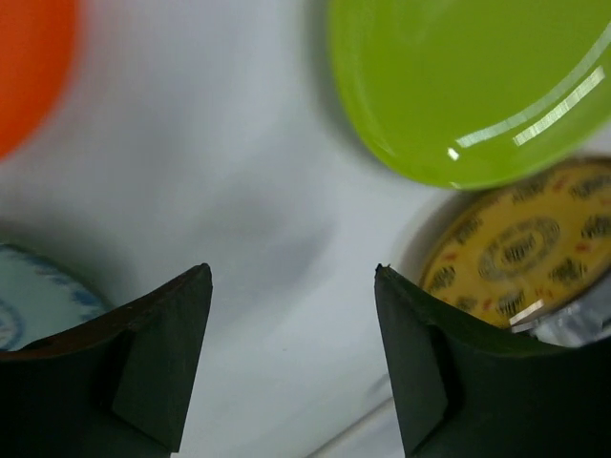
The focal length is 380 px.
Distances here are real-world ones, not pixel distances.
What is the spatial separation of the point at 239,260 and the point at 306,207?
0.149 feet

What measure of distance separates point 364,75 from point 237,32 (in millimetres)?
48

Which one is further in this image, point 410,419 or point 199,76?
point 199,76

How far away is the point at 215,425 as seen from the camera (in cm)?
30.1

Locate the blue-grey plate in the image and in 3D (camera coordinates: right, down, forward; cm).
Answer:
[29,296], at (-13.4, 3.2, 17.7)

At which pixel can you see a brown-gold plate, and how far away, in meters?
(516, 248), 0.234 meters

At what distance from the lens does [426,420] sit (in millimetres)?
91

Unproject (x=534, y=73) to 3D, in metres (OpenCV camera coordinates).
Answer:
(0.095, -0.065, 0.156)

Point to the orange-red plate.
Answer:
(24,67)

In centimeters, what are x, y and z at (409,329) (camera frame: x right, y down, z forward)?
(2.8, 2.9, 10.6)

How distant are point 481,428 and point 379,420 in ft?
1.064

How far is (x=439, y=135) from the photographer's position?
6.44 inches

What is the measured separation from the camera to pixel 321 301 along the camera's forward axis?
230 mm

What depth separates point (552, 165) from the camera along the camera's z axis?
19.3 centimetres

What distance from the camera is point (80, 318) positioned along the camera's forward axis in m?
0.192

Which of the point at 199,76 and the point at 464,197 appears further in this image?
the point at 464,197

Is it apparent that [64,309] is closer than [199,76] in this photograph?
No

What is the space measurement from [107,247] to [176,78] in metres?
0.086

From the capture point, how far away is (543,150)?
0.174 meters

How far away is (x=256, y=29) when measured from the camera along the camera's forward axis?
12.8cm

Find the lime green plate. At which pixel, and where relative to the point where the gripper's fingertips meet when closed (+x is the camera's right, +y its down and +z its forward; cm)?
(458, 86), offset (6.8, -7.7, 0.3)
